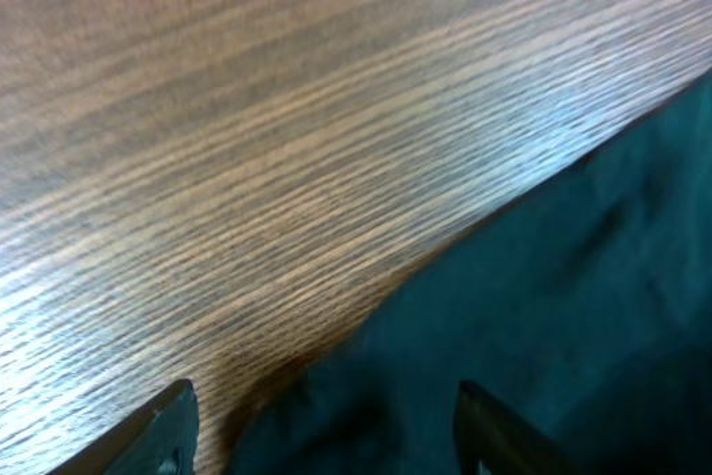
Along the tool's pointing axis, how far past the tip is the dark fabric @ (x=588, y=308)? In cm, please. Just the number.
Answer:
3.7
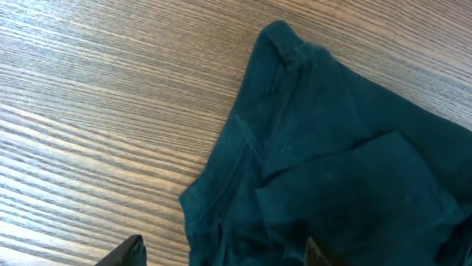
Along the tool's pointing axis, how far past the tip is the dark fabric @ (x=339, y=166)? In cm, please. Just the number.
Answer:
14.5
